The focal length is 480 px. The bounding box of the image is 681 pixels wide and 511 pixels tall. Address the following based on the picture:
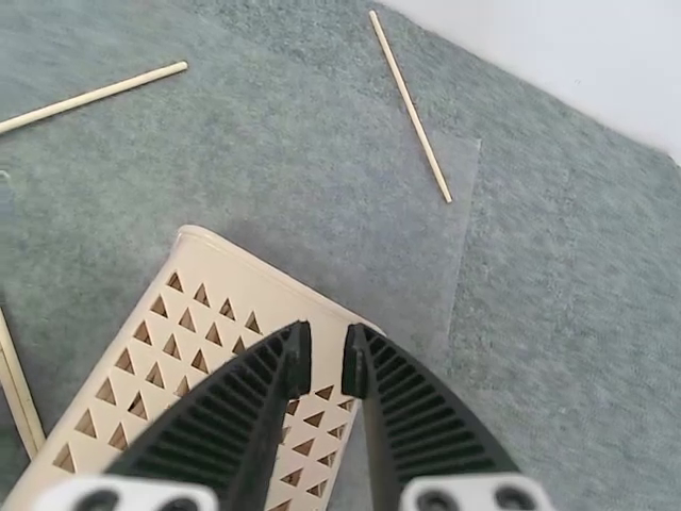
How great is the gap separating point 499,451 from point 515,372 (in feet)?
1.14

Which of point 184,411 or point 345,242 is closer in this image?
point 184,411

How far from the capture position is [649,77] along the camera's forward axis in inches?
18.66

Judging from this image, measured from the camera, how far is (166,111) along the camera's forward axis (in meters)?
0.36

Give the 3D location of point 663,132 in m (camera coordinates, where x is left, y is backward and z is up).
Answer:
(-0.358, -0.530, 0.131)

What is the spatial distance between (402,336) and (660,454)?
0.905 feet

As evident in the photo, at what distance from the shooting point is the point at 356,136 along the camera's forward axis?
41.4 cm

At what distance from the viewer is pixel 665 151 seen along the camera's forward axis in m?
0.55

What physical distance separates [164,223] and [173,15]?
0.17 metres

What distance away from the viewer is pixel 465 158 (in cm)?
44.9

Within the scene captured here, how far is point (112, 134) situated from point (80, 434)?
0.20 m

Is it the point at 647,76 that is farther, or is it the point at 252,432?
the point at 647,76

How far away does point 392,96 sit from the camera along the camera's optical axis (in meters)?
0.44

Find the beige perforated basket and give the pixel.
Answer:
(202,373)

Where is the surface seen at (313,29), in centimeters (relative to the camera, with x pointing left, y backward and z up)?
(2.0, -42.6, 19.5)

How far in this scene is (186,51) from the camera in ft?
1.24

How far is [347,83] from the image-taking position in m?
0.42

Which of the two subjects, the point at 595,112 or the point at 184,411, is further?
the point at 595,112
